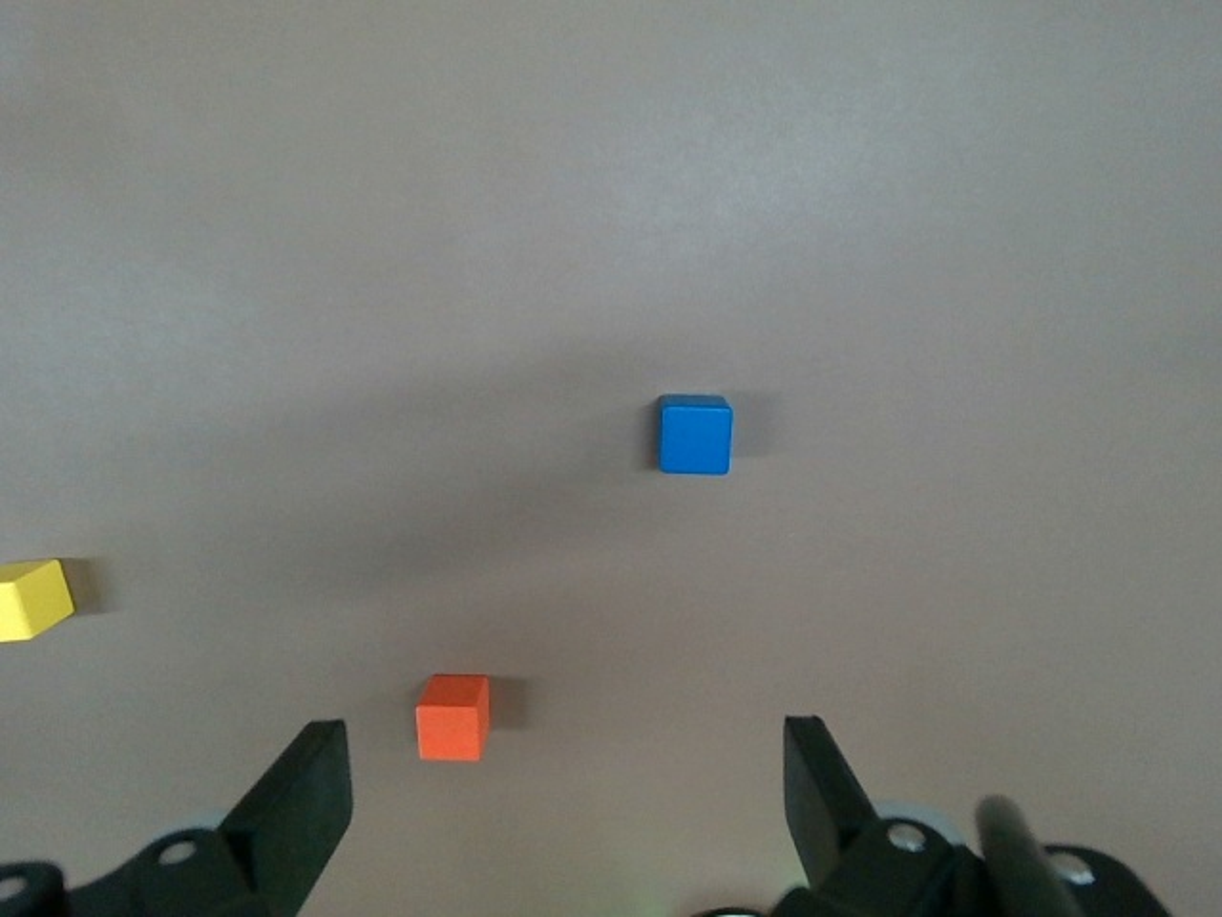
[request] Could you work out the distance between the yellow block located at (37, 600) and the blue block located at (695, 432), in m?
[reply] About 0.540 m
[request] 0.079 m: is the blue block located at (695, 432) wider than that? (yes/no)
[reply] No
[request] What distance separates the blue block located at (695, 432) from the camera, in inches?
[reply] About 20.6 in
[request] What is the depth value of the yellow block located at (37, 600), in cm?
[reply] About 58.6 cm
